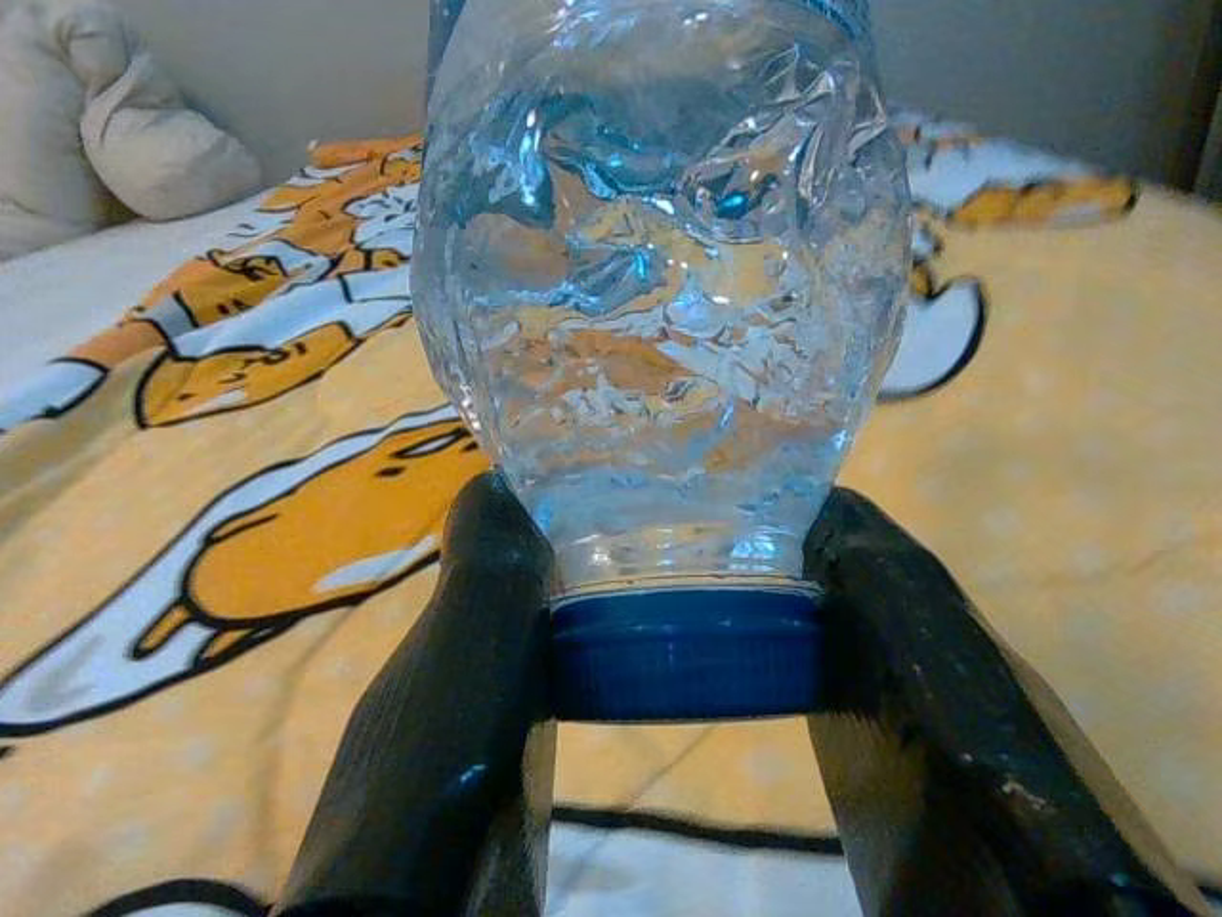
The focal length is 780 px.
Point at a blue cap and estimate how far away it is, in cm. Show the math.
Position in the image: (686, 652)
Edge pixels: (555, 663), (822, 647)
Apparent size = √((822 − 555)² + (663 − 647)²) = 267 px
True size ≈ 2.6 cm
Distance from the camera = focal length × true size / apparent size = 780 × 2.6 / 267 = 7.6 cm
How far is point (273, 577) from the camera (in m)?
0.308
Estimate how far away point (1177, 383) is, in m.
0.302
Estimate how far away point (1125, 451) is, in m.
0.273
